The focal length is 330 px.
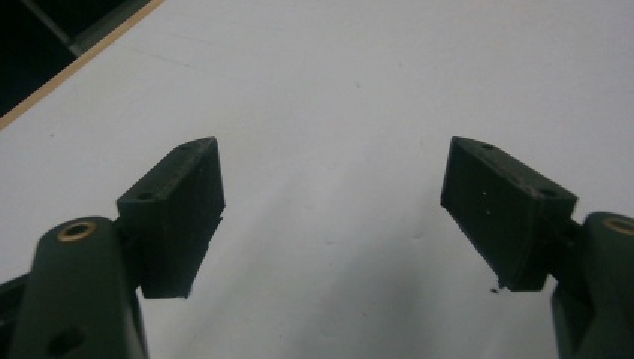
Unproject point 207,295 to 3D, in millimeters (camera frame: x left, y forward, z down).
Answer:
(50, 146, 52)

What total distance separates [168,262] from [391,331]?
0.081 meters

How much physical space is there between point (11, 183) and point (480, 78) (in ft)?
1.111

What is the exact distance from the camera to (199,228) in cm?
9.3

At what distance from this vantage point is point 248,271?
147 millimetres

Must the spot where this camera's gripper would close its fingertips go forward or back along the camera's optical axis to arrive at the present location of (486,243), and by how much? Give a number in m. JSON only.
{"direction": "back", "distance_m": 0.019}

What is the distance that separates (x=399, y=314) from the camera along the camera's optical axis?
11.8cm

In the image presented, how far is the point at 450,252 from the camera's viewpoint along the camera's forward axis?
125 millimetres

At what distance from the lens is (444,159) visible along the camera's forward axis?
14.9 centimetres

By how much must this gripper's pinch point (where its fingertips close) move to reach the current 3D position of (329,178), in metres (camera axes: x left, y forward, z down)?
(-0.002, 0.054, 0.004)

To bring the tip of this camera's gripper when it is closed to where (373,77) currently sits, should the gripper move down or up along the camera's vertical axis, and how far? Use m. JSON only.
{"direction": "up", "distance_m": 0.057}

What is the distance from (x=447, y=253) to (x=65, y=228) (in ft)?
0.396

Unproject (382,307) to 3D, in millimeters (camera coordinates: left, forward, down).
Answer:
(-24, 121, 48)

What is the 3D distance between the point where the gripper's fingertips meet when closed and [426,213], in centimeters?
5.4

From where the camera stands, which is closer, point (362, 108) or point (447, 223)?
point (447, 223)

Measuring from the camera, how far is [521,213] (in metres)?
0.075

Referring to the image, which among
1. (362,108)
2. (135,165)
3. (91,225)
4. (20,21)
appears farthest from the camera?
(20,21)

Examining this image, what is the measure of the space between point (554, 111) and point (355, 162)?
0.303 ft

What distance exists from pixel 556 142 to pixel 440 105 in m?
0.054

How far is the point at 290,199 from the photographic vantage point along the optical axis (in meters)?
0.162

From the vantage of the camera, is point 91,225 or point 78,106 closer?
point 91,225

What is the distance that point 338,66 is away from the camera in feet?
0.690

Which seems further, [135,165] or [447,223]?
[135,165]

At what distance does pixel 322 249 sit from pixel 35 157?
26.7 centimetres

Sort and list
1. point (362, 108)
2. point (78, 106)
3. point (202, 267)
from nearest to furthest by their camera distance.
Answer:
point (202, 267) → point (362, 108) → point (78, 106)

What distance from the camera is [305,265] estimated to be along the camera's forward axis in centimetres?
14.0

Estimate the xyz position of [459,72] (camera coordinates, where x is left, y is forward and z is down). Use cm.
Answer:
(-7.8, 17.6, -5.8)
